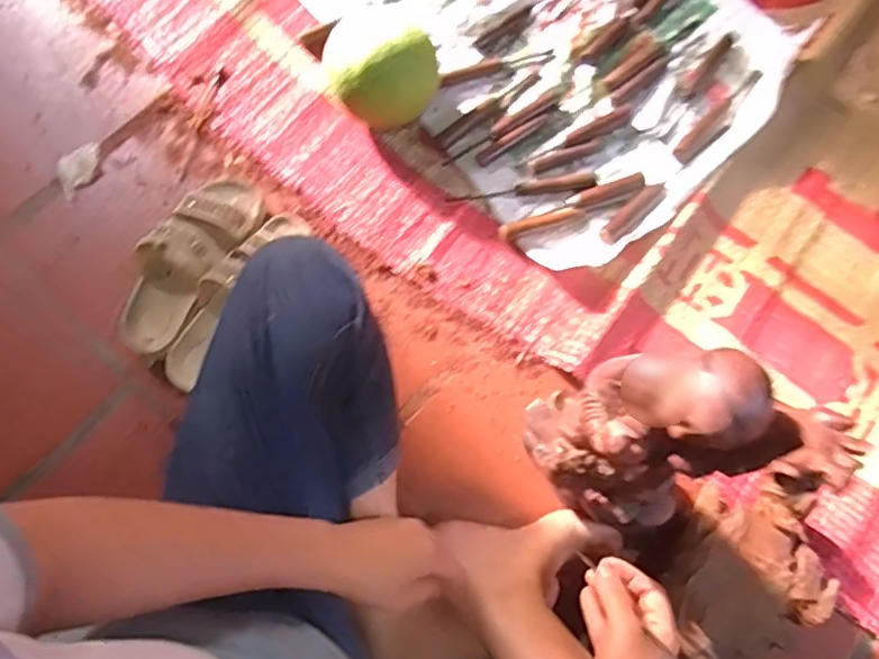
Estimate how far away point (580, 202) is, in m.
0.789
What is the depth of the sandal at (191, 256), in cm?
74.7
